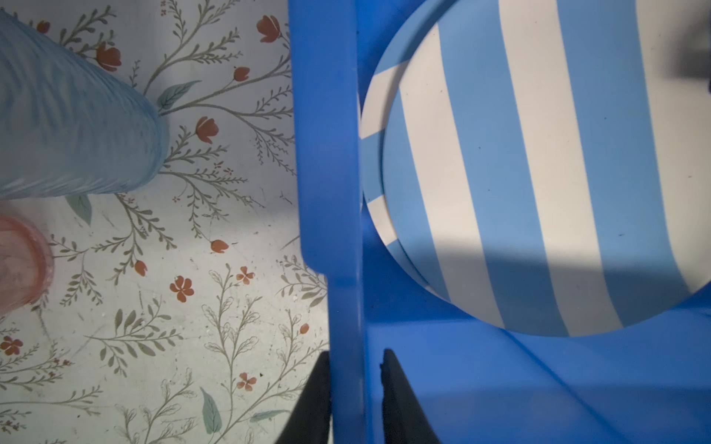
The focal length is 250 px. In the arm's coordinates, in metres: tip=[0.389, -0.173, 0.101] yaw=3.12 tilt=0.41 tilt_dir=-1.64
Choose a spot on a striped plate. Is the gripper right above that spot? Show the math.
Striped plate: pixel (546, 151)
Where the gripper would land: (353, 366)
Offset right in the image ≈ 0.116 m
Offset up in the image ≈ 0.087 m
Image right, in the arm's axes = (cos(yaw), sin(yaw)) = (cos(3.12), sin(3.12)) = (-1.000, 0.022)
Image up, in the arm's axes = (-sin(yaw), cos(yaw)) = (-0.022, -1.000)
Move = offset right × image right + offset up × image up = 0.116 × (-1.000, 0.022) + 0.087 × (-0.022, -1.000) = (-0.118, -0.084) m
Target = tip + move = (0.389, -0.173) + (-0.118, -0.084) = (0.271, -0.257) m
Distance to move = √((-0.118)² + (-0.084)²) = 0.145 m
Lined up (within 0.02 m)? 0.145 ≥ 0.02, so no
